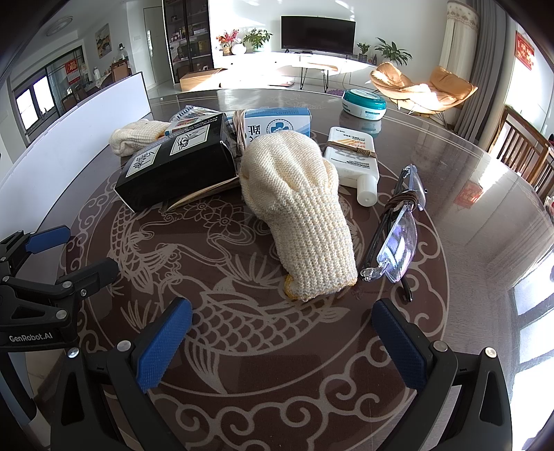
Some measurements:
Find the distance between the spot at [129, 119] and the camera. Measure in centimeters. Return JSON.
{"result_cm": 28.8}

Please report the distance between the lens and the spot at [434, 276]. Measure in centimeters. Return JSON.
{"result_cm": 12.2}

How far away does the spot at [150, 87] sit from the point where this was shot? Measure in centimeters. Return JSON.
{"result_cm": 279.7}

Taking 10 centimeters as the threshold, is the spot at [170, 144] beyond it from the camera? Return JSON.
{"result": true}

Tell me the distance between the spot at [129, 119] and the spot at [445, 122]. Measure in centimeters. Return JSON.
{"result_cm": 257.1}

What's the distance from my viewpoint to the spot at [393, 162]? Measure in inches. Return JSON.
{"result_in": 8.0}

